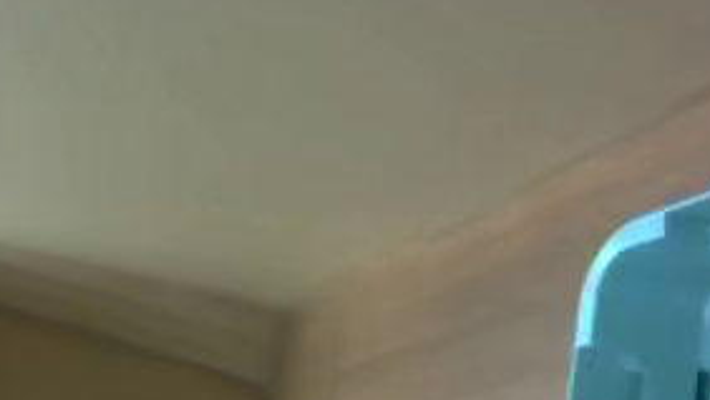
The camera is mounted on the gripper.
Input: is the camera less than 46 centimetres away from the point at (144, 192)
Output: Nope.
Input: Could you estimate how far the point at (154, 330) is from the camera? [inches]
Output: 46.8
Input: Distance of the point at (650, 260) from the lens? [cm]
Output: 29.5
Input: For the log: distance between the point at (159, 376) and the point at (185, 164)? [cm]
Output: 61.9
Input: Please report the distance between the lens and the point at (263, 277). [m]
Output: 1.012
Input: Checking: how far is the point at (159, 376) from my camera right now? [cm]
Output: 118.6
